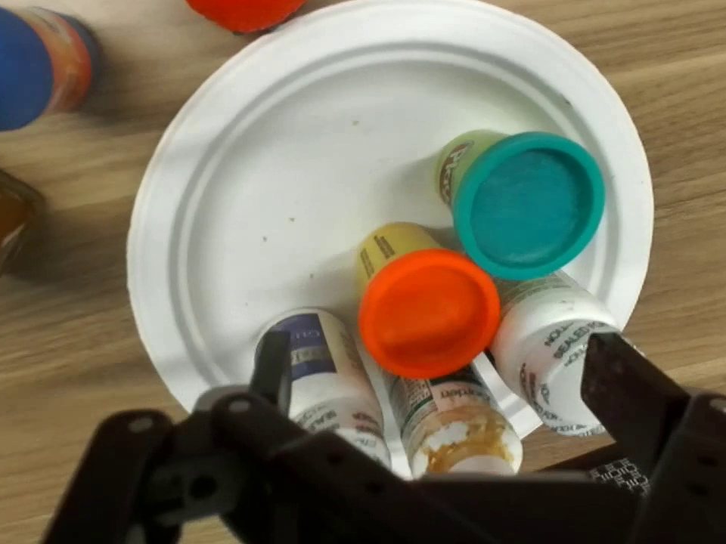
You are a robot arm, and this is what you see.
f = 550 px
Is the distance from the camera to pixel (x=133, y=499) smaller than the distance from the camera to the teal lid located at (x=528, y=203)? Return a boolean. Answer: true
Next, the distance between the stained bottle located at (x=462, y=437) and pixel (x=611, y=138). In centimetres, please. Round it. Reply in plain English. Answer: Looks like 13 cm.
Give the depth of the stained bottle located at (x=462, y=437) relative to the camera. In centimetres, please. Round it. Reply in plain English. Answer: The stained bottle located at (x=462, y=437) sits about 20 cm away.
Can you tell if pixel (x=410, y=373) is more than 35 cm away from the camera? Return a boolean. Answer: false
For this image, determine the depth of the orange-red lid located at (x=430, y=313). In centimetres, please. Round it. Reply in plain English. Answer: Approximately 20 cm.
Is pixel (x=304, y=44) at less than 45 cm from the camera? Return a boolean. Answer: true
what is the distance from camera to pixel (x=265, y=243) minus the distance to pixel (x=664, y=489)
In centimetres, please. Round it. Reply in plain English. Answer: 15 cm more distance.
